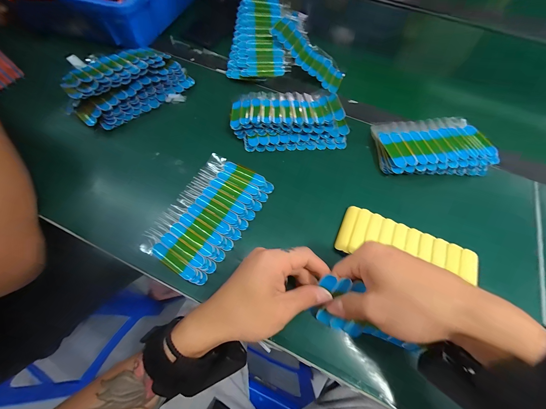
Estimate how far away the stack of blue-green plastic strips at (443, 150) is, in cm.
34.3
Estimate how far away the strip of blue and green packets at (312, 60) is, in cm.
42.0
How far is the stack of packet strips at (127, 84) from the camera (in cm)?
37.3
